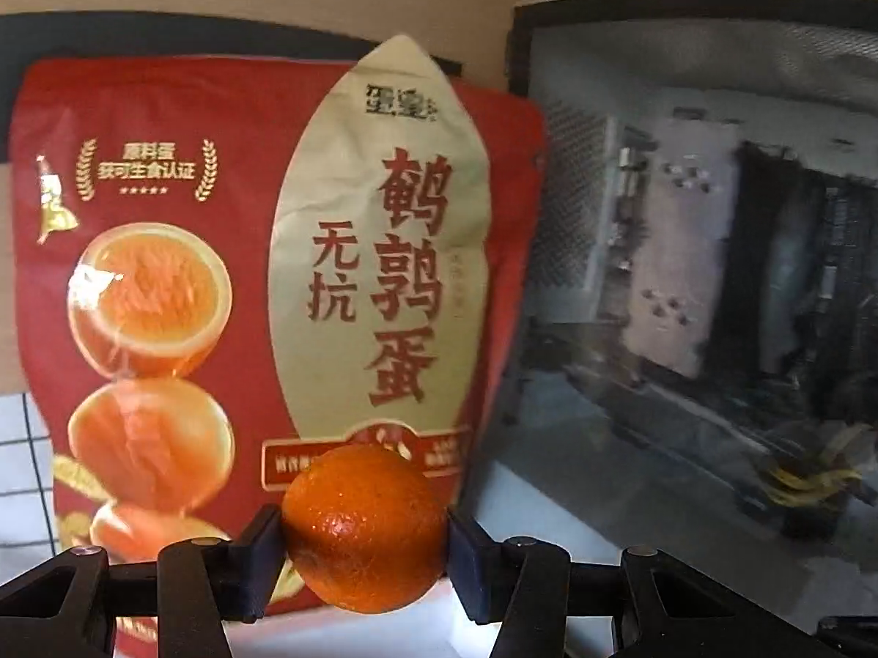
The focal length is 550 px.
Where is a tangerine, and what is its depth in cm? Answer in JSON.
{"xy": [363, 531], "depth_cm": 12.6}
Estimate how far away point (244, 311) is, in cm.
23.7
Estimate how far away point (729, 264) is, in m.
0.21
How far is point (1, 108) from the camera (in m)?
0.22
